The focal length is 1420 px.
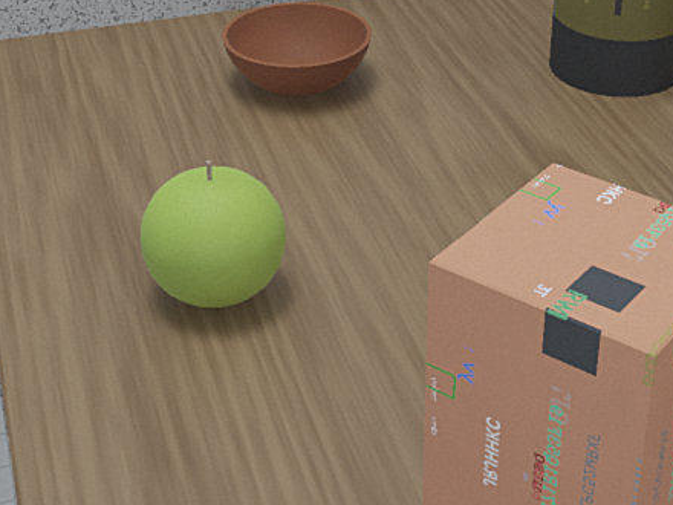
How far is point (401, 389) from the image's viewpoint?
2.204 ft

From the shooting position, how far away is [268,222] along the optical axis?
0.70 meters

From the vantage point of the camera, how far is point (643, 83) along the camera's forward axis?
903 mm

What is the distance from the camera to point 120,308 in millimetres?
728

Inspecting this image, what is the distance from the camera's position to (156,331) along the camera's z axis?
711 millimetres

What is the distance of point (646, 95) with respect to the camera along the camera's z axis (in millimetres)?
909

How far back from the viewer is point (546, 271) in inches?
15.84

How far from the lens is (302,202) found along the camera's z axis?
0.81 metres
